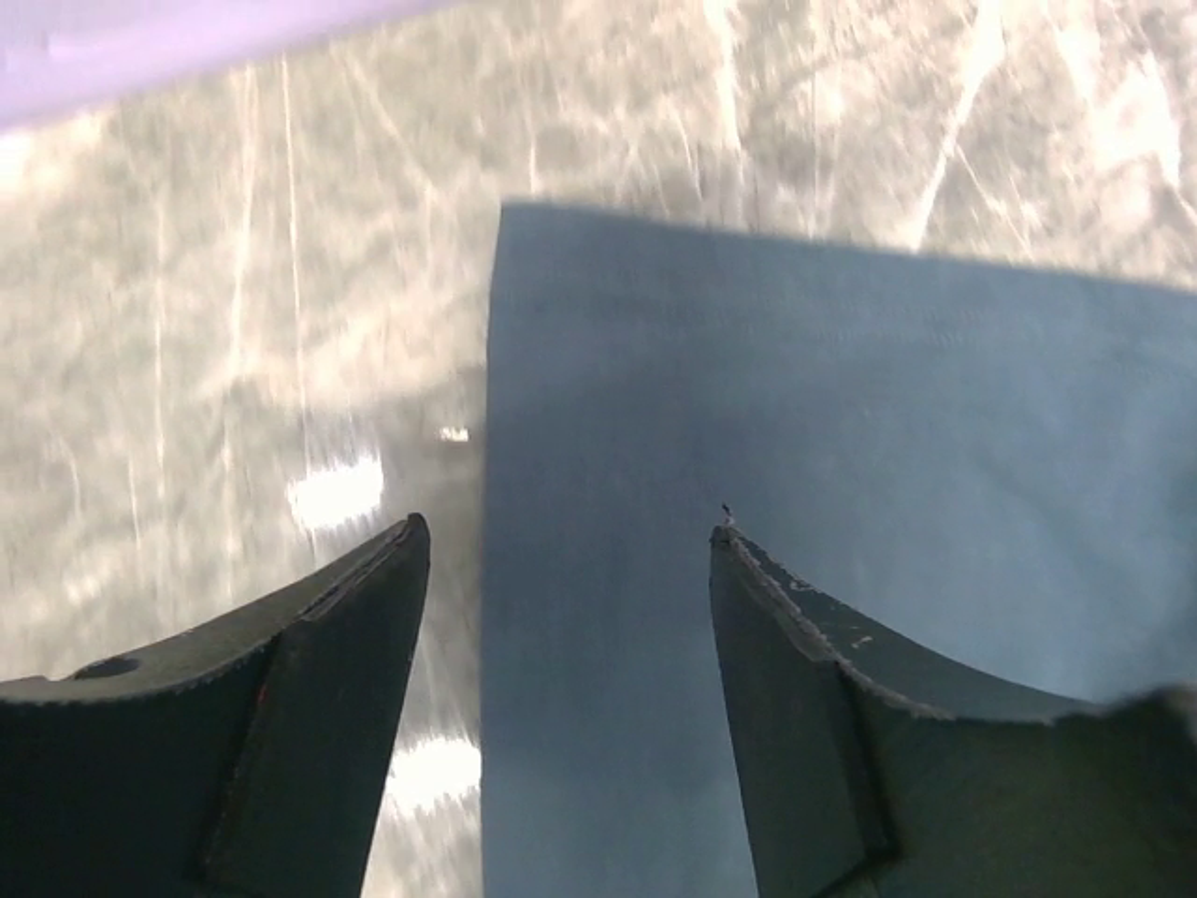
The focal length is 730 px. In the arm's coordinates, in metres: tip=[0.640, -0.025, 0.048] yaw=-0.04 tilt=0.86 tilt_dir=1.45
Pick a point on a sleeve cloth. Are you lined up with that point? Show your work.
Sleeve cloth: pixel (844, 449)
Going straight down, the gripper lands at: (560, 524)
Offset right in the picture ≈ 0.069 m
Offset up in the picture ≈ 0.019 m
Picture right, in the arm's axes = (cos(yaw), sin(yaw)) = (cos(-0.04), sin(-0.04)) = (0.999, -0.040)
Picture up, in the arm's axes = (-sin(yaw), cos(yaw)) = (0.040, 0.999)
Move = offset right * picture right + offset up * picture up = 0.069 * (0.999, -0.040) + 0.019 * (0.040, 0.999) = (0.070, 0.016) m
Target = tip + move = (0.640, -0.025) + (0.070, 0.016) = (0.710, -0.009) m
Distance to move = sqrt(0.070^2 + 0.016^2) = 0.072 m
Lined up (within 0.02 m)? 0.072 >= 0.02, so no
